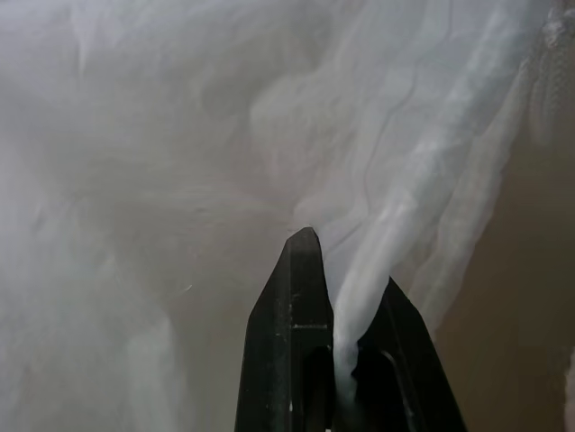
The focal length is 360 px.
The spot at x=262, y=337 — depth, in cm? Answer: 6.1 cm
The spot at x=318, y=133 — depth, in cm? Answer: 11.2 cm
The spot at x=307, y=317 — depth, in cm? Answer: 6.2 cm
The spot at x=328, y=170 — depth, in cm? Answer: 10.9 cm
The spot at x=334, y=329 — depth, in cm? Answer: 6.5 cm
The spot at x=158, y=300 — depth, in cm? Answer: 10.0 cm
